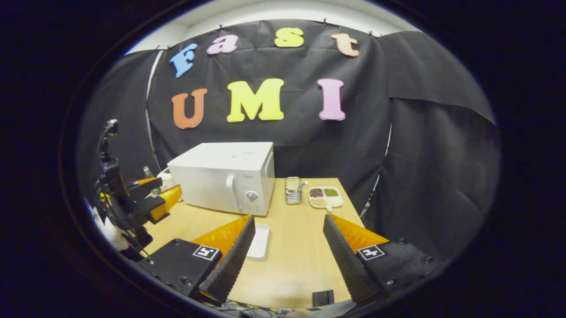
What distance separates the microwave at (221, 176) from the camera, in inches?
17.4 inches from the camera.
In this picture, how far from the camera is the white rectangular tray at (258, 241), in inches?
I'd say 15.1 inches.
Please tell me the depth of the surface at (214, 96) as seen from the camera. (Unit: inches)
Somewhere near 29.1 inches.
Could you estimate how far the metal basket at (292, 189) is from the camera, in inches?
24.5 inches, roughly.
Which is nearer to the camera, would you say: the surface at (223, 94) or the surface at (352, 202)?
It's the surface at (223, 94).
